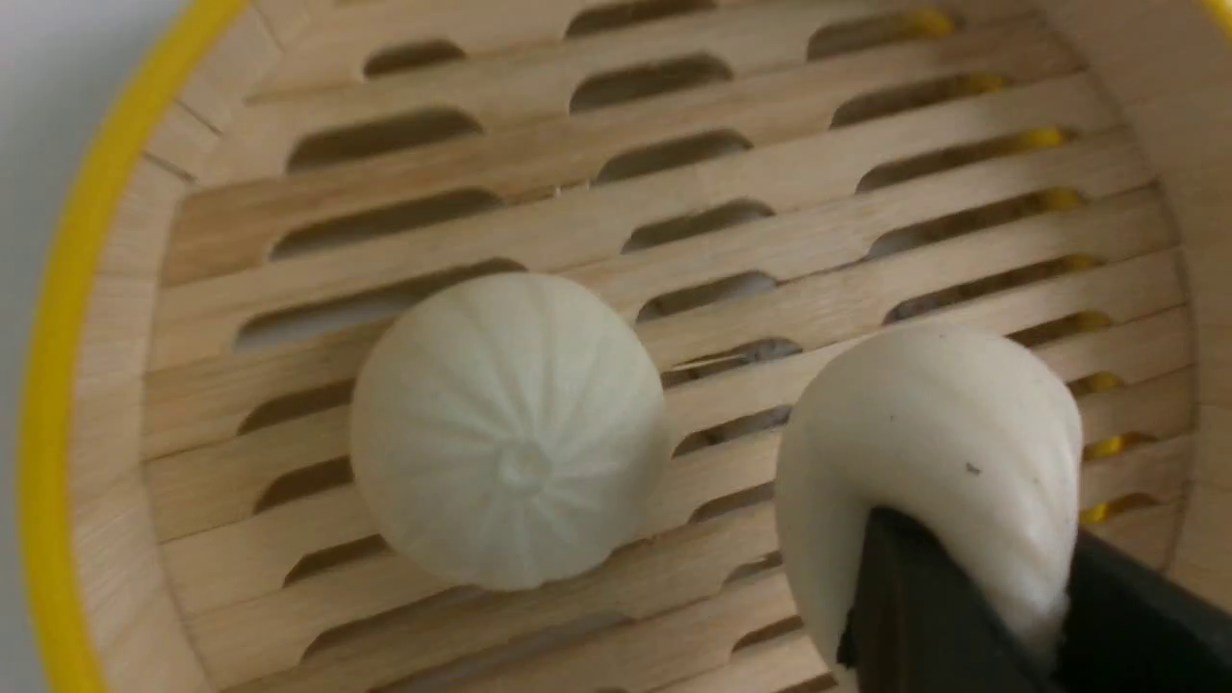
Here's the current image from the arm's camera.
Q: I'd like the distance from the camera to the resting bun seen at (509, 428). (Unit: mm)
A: The depth is 125 mm.
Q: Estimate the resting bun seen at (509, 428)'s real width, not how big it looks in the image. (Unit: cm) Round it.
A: 5 cm or so.
